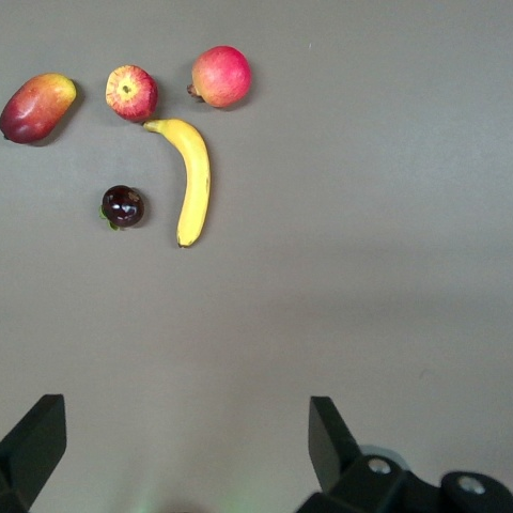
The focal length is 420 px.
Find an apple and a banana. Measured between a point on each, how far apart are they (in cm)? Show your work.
Apple: pixel (131, 88), depth ≈ 54.4 cm
Banana: pixel (180, 133), depth ≈ 58.2 cm
Difference in the image plane ≈ 7.7 cm
Depth difference = 58.2 − 54.4 = 3.8 cm
Distance = √(difference in the image plane² + depth difference²) = √(7.7² + 3.8²) = 8.6 cm
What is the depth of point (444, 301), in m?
0.636
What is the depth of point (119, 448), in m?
0.699
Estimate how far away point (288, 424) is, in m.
0.680
